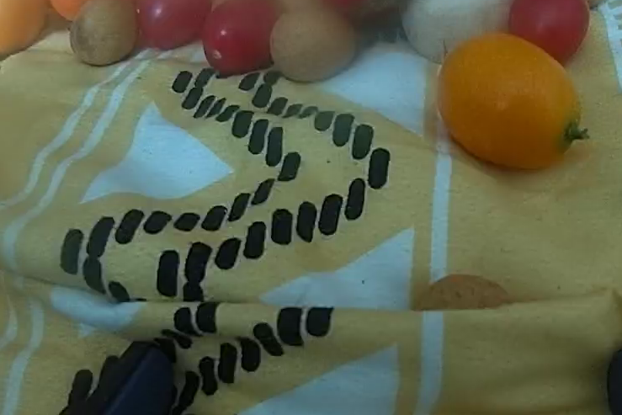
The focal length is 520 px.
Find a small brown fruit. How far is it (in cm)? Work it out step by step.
Location: (461, 295)
Edges: (422, 292), (506, 290)
Size in the image = √((506 − 422)² + (292 − 290)²) = 84 px
Physical size ≈ 1.7 cm
Distance from the camera = focal length × physical size ÷ size in the image = 520 × 1.7 ÷ 84 = 10.5 cm
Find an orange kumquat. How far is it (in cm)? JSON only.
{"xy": [509, 98], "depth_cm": 11.3}
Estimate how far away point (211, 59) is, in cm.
14.6
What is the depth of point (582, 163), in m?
0.120
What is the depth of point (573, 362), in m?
0.091
